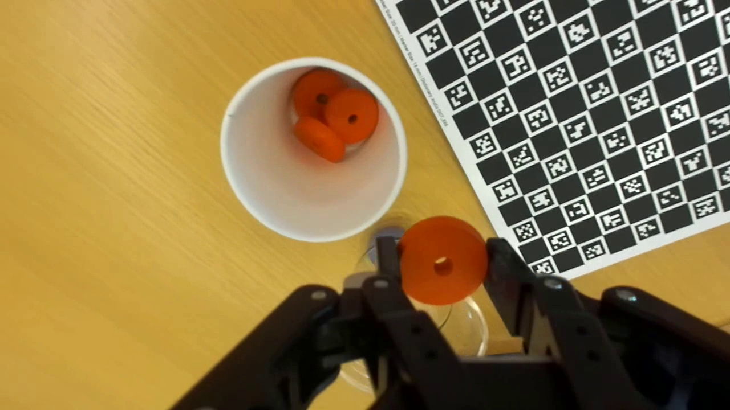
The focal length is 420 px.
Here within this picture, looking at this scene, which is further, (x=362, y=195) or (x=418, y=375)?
(x=362, y=195)

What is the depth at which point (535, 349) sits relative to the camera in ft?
0.381

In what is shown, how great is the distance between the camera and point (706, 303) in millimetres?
360

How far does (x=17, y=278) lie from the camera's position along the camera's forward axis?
36.8 centimetres

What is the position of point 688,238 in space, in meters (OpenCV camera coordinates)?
(0.256, 0.025, 0.334)

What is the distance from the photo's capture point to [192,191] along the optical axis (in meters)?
0.327

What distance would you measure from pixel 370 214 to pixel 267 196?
0.186ft

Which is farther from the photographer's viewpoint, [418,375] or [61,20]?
[61,20]

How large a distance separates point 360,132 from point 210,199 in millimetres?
137

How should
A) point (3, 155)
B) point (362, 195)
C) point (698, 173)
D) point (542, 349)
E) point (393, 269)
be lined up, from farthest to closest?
point (3, 155) > point (698, 173) > point (362, 195) > point (393, 269) > point (542, 349)

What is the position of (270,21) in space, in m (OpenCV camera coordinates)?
(-0.063, -0.121, 0.273)

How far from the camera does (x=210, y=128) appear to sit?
30.5cm

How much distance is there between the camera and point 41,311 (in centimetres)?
38.4

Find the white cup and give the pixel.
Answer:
(310, 199)

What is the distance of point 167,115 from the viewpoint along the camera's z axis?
0.301m

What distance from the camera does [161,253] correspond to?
352 mm

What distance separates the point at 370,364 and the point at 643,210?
0.281m

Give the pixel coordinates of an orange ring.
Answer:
(442, 241)

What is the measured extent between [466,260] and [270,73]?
11.5 centimetres
